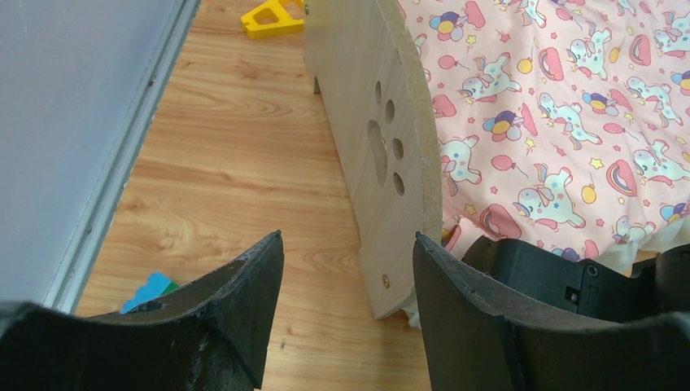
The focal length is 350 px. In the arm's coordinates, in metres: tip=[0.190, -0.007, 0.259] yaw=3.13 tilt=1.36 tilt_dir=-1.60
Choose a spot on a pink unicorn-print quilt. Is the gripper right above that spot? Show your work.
Pink unicorn-print quilt: at (556, 73)
Spot straight below the gripper: (326, 321)
Gap right in the picture ≈ 0.208 m
Gap up in the picture ≈ 0.209 m
Picture right, in the arm's axes = (cos(yaw), sin(yaw)) = (cos(3.13), sin(3.13)) = (-1.000, 0.012)
Picture up, in the arm's axes = (-sin(yaw), cos(yaw)) = (-0.012, -1.000)
Move = gap right · picture right + gap up · picture up = 0.208 · (-1.000, 0.012) + 0.209 · (-0.012, -1.000) = (-0.211, -0.207) m
Goal = tip + move = (0.190, -0.007) + (-0.211, -0.207) = (-0.021, -0.214) m
Length of the move = √((-0.211)² + (-0.207)²) = 0.296 m
Lined up (within 0.02 m)? 0.296 ≥ 0.02, so no
